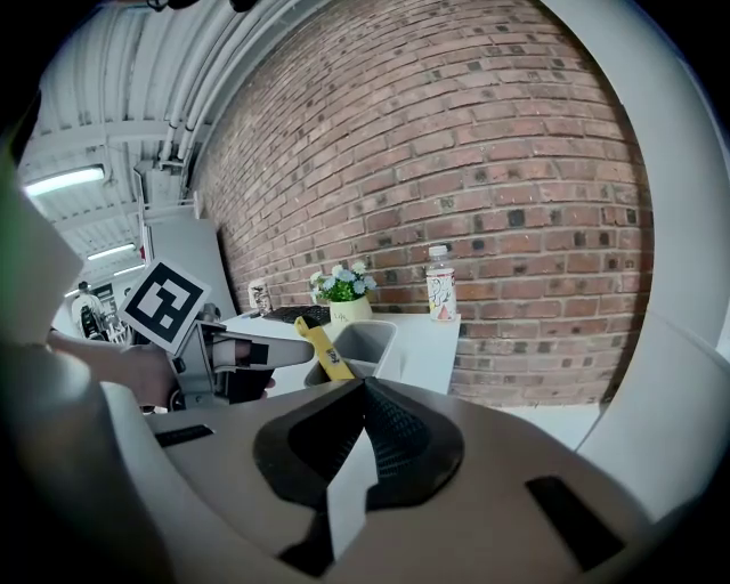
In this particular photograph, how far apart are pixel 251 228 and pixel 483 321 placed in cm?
115.9

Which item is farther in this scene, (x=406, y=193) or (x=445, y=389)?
(x=406, y=193)

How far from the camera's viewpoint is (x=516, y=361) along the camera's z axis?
39.2cm

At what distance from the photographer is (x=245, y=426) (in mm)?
48

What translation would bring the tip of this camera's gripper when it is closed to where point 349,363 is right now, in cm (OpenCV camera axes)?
(-1.5, 3.8, 11.1)

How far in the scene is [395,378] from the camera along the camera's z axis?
21.7 cm

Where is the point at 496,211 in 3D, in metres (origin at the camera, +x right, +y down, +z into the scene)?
(0.311, -0.197, 0.331)

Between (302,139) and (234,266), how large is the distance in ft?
3.34

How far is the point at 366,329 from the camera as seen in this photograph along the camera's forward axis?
0.27 meters

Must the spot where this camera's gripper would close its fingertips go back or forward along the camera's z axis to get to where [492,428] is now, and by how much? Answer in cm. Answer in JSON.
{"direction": "back", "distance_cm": 5.9}

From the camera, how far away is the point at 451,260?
16.66 inches

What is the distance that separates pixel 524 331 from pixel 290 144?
3.482 ft

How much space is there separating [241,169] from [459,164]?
1.16 meters

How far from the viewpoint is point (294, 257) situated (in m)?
0.72

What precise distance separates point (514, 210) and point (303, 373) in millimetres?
586

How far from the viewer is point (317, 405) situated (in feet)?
0.23

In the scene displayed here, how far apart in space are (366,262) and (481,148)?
17.80 inches

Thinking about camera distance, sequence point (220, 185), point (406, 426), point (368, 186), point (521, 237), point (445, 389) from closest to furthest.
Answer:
point (406, 426) < point (445, 389) < point (521, 237) < point (368, 186) < point (220, 185)

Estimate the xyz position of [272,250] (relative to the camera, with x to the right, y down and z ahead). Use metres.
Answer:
(-0.472, -0.221, 0.793)

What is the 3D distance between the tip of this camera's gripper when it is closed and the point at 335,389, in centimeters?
2.0

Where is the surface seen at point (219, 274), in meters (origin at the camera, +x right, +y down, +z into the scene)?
(-1.094, -0.149, 1.062)

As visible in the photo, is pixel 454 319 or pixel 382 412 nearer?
pixel 382 412

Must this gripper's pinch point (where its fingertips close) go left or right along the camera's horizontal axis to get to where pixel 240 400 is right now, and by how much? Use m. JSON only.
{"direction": "left", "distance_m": 0.139}

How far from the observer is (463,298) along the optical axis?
0.43 metres

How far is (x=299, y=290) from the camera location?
0.77 m

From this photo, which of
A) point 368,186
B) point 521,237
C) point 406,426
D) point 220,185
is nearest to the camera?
point 406,426

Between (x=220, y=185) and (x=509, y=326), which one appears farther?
(x=220, y=185)
